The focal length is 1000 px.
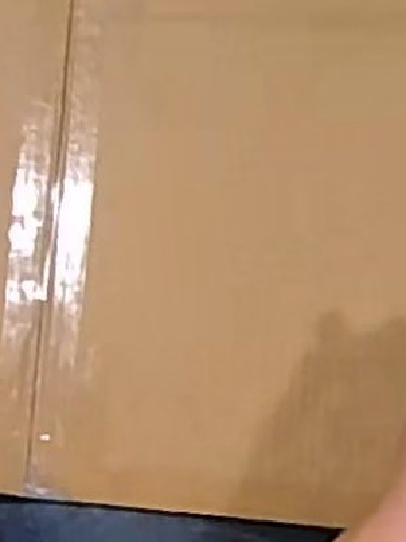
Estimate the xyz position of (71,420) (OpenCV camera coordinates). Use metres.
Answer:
(-0.071, 0.082, 0.550)

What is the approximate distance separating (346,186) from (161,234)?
112 mm

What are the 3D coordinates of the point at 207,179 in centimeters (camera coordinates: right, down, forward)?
(0.3, -5.2, 57.1)

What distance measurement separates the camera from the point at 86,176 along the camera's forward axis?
0.570m

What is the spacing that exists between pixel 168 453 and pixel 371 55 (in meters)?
0.259

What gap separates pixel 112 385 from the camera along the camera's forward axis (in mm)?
552

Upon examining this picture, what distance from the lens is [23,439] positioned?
0.551 metres

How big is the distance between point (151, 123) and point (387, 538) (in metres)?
0.326

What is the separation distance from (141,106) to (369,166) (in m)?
0.136

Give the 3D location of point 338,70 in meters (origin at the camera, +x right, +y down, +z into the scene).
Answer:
(0.080, -0.117, 0.586)

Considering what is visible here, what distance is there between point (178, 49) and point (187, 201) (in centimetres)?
8.5

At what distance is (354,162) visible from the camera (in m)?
0.586

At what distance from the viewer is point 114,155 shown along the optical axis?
56.9cm

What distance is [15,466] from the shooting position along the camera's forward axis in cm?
54.9

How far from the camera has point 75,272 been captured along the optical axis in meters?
0.565

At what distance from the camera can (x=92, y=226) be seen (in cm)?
56.8

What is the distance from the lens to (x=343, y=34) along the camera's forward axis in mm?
585

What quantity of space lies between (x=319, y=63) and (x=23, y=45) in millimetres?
169
